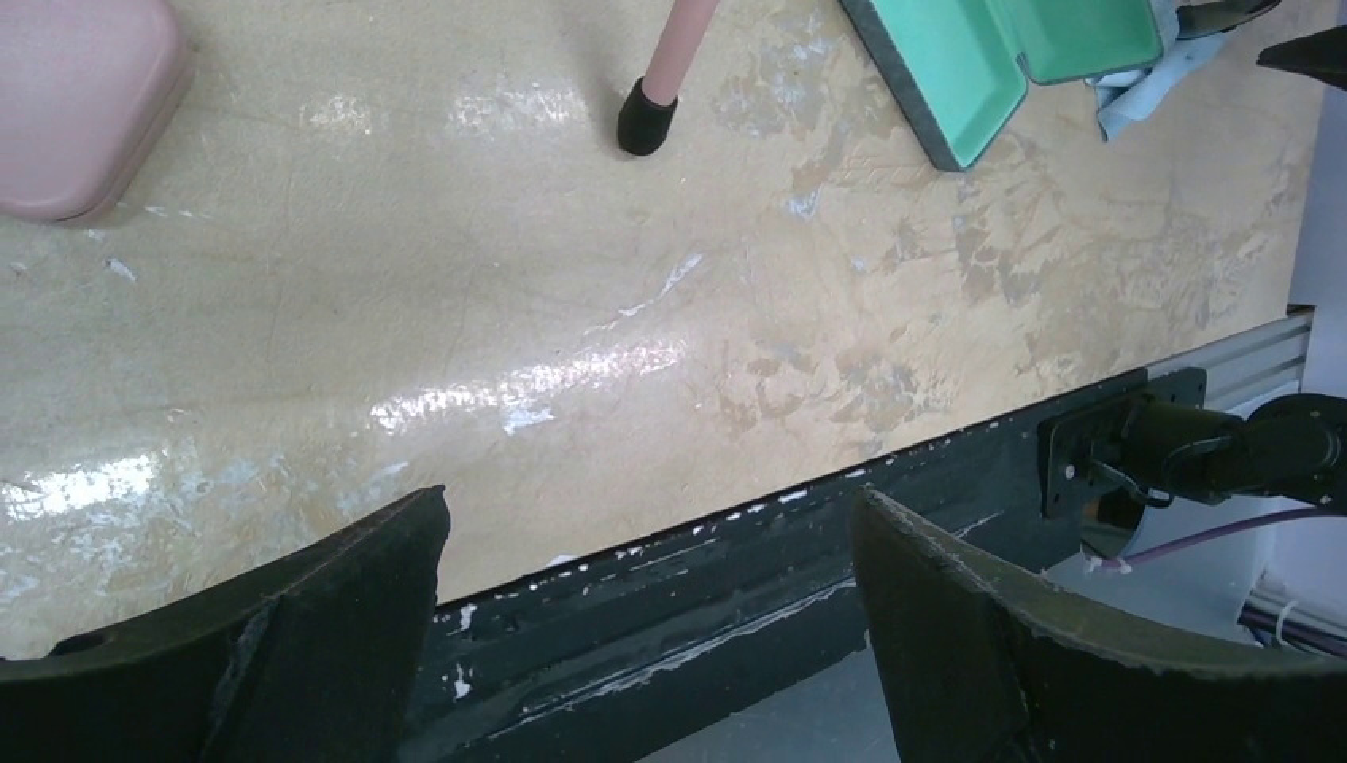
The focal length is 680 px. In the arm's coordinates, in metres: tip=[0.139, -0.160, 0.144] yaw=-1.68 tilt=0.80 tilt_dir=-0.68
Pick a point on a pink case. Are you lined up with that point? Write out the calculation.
Pink case: at (72, 104)
Going straight down, the gripper lands at: (487, 386)
Offset right in the picture: about -0.107 m
Offset up in the picture: about 0.087 m
Picture right, in the arm's axes = (cos(yaw), sin(yaw)) = (cos(-1.68), sin(-1.68)) = (-0.109, -0.994)
Picture up, in the arm's axes = (-sin(yaw), cos(yaw)) = (0.994, -0.109)
Move = offset right * picture right + offset up * picture up = -0.107 * (-0.109, -0.994) + 0.087 * (0.994, -0.109) = (0.098, 0.097) m
Goal = tip + move = (0.139, -0.160) + (0.098, 0.097) = (0.237, -0.063) m
Length of the move = sqrt(0.098^2 + 0.097^2) = 0.138 m
Lined up (within 0.02 m)? 0.138 >= 0.02, so no
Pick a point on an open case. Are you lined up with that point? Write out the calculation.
Open case: at (969, 64)
Going straight down, the gripper lands at: (487, 386)
Offset right in the picture: about 0.250 m
Offset up in the picture: about 0.150 m
Picture right, in the arm's axes = (cos(yaw), sin(yaw)) = (cos(-1.68), sin(-1.68)) = (-0.109, -0.994)
Picture up, in the arm's axes = (-sin(yaw), cos(yaw)) = (0.994, -0.109)
Move = offset right * picture right + offset up * picture up = 0.250 * (-0.109, -0.994) + 0.150 * (0.994, -0.109) = (0.122, -0.265) m
Goal = tip + move = (0.139, -0.160) + (0.122, -0.265) = (0.261, -0.425) m
Length of the move = sqrt(0.122^2 + (-0.265)^2) = 0.292 m
Lined up (within 0.02 m)? 0.292 >= 0.02, so no
